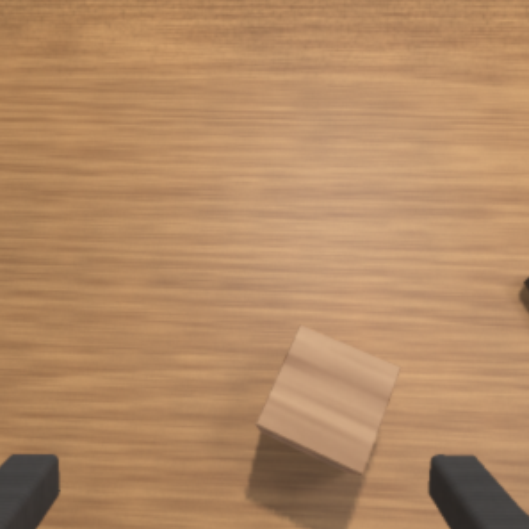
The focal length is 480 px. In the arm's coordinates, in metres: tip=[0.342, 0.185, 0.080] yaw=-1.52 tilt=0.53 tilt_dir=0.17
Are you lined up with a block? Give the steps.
Block: at (328, 399)
Spot straight below the gripper: (261, 471)
Offset right in the image ~ 0.020 m
Offset up in the image ~ 0.019 m
Image right, in the arm's axes = (cos(yaw), sin(yaw)) = (cos(-1.52), sin(-1.52)) = (0.051, -0.999)
Image up, in the arm's axes = (-sin(yaw), cos(yaw)) = (0.999, 0.051)
Move = offset right * image right + offset up * image up = 0.020 * (0.051, -0.999) + 0.019 * (0.999, 0.051) = (0.020, -0.019) m
New position = tip + move = (0.342, 0.185) + (0.020, -0.019) = (0.362, 0.166) m
Distance to move = sqrt(0.020**2 + (-0.019)**2) = 0.028 m
Lined up (within 0.02 m)? 0.028 >= 0.02, so no
